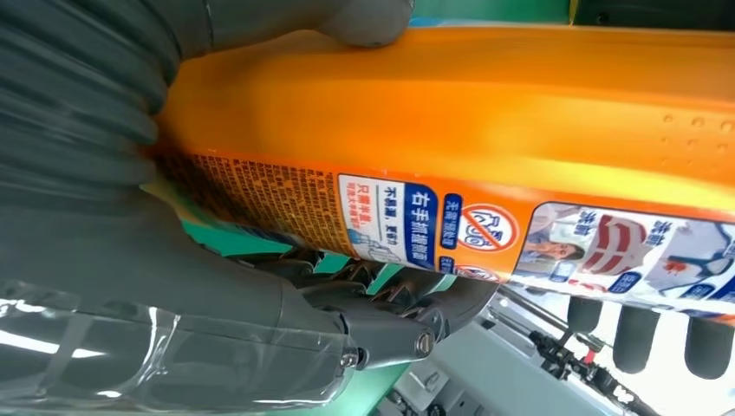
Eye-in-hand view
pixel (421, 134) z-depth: 3.7 inches.
